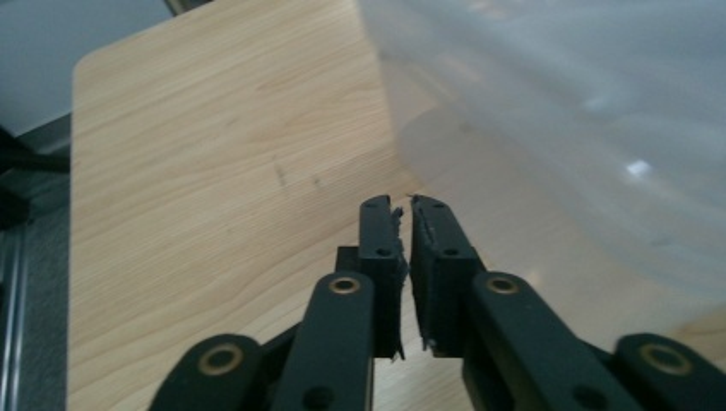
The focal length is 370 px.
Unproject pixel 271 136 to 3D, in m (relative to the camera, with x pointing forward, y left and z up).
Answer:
(0.274, 0.067, 0.050)

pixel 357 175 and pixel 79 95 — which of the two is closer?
pixel 357 175

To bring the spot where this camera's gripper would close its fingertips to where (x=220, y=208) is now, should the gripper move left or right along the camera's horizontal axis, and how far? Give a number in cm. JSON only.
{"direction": "left", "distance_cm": 10.5}

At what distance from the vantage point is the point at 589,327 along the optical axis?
0.169 metres

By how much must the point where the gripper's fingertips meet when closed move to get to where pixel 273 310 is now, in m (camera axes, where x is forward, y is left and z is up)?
(0.088, 0.059, -0.051)

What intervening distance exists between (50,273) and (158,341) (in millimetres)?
1096

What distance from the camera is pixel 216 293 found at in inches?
8.36

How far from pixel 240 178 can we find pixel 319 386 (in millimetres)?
225

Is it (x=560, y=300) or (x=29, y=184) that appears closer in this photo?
(x=560, y=300)

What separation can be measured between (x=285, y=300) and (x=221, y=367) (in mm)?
151

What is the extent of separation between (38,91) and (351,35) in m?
1.345

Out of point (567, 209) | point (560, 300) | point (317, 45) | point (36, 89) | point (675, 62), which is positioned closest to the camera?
point (560, 300)

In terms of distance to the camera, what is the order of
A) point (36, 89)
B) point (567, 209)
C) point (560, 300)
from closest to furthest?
point (560, 300)
point (567, 209)
point (36, 89)

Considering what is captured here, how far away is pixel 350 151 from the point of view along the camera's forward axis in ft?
0.830

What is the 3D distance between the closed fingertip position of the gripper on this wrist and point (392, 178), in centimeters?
12.5

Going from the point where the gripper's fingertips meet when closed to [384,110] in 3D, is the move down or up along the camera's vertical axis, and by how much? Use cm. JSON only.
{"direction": "up", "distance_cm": 7.4}

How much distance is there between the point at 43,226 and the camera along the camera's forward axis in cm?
110.1

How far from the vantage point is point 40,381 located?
0.840 meters

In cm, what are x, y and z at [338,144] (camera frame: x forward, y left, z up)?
(25.9, 1.7, 4.1)

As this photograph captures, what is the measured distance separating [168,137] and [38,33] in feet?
3.910

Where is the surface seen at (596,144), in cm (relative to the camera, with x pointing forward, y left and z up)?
(22.1, -14.1, 3.6)

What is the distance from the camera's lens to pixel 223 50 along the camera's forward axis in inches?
13.72

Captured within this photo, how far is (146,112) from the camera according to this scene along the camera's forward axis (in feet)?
1.039

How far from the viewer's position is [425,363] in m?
0.173

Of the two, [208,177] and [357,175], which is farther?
[208,177]

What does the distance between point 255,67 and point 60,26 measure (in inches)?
45.94

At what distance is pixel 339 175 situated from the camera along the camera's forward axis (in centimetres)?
24.3
